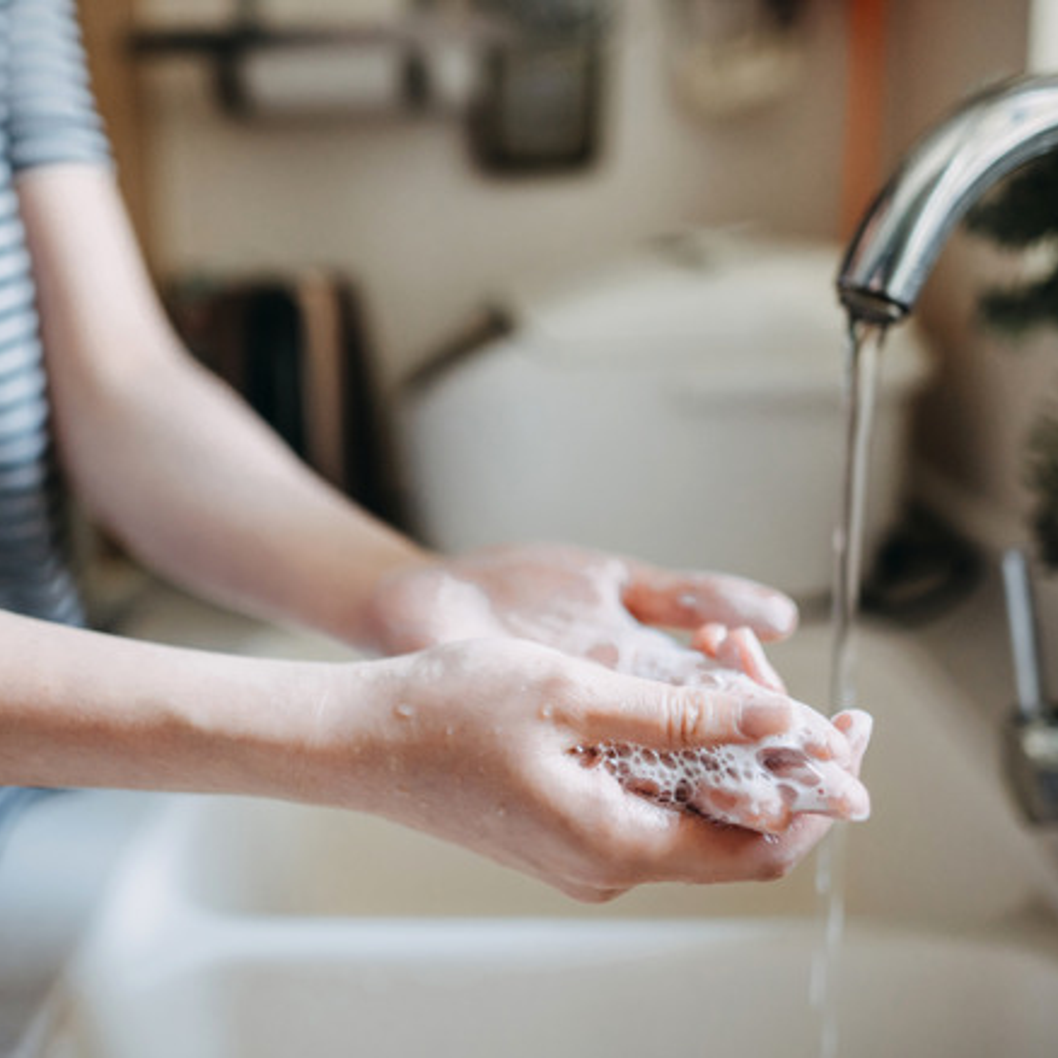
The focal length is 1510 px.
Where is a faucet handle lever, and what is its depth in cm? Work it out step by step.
Pixel: (1022, 636)
Edges: (1013, 549), (1032, 718)
Apparent span = sqrt((1032 - 1013)^2 + (718 - 549)^2) = 170 px
True span: about 6.5 cm
Distance = focal length * true span / apparent span = 1510 * 6.5 / 170 = 57.7 cm
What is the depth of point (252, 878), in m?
0.721
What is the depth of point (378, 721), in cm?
39.8
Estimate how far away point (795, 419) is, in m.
0.854
